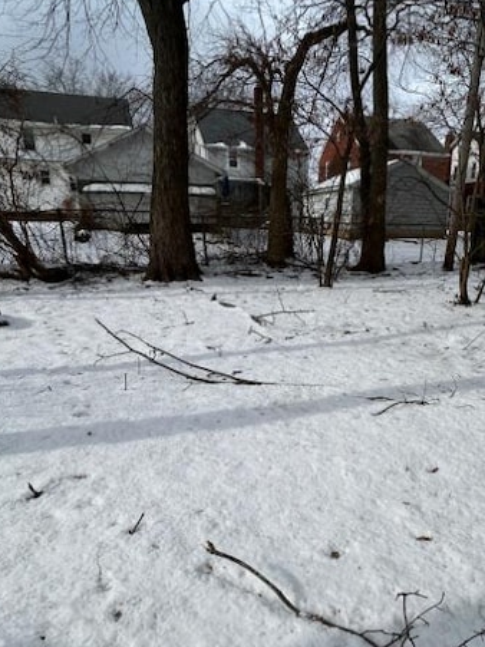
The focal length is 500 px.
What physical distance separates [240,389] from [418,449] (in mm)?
1513

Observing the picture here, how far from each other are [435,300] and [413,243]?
13.0 meters

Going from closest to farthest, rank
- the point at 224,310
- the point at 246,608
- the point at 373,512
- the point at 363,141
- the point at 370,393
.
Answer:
the point at 246,608 < the point at 373,512 < the point at 370,393 < the point at 224,310 < the point at 363,141

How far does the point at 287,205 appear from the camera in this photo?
460 inches

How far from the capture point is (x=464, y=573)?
1852mm

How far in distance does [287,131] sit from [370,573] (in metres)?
10.6

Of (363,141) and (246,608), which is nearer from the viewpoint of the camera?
(246,608)

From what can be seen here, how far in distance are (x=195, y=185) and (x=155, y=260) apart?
54.4 feet

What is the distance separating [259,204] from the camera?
584 inches

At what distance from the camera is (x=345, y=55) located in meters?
11.0

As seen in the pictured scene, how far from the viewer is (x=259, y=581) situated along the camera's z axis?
189 cm

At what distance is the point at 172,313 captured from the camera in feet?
21.9

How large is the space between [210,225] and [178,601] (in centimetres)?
1100

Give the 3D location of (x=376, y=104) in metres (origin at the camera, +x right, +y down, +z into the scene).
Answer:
(2.75, -4.33, 10.44)

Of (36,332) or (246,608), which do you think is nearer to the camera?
(246,608)

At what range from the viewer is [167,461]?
2.85 meters

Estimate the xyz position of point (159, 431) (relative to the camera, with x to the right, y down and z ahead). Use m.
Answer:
(-0.51, 0.70, 3.22)

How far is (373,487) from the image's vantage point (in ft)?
8.18

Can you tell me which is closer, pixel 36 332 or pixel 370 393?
pixel 370 393

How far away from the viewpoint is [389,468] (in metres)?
2.66

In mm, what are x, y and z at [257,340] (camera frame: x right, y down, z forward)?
(181, 206, 5273)

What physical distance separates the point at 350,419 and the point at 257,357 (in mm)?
1552

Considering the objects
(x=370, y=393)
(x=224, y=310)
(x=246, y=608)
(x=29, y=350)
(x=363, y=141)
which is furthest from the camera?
(x=363, y=141)
